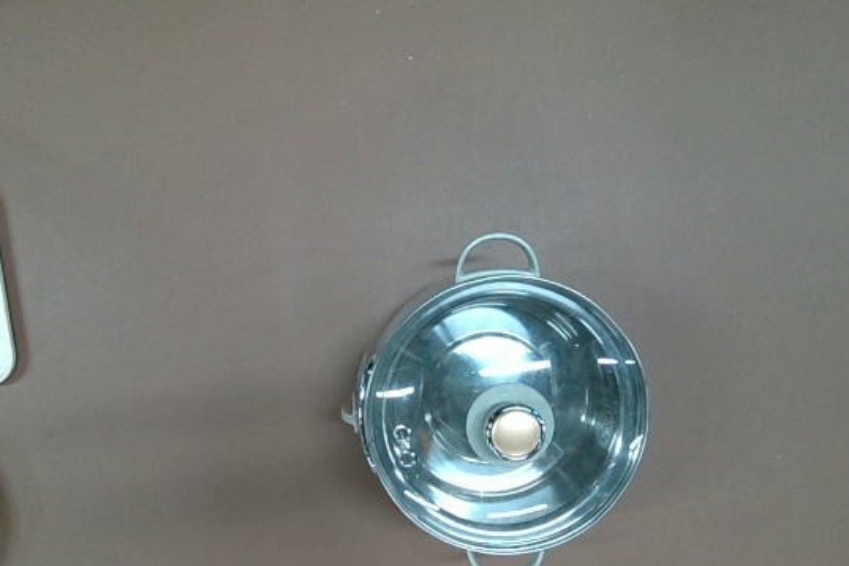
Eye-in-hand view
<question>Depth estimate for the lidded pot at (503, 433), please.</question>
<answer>47.1 centimetres.</answer>
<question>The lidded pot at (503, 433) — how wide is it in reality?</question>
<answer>Just about 24.8 centimetres.</answer>
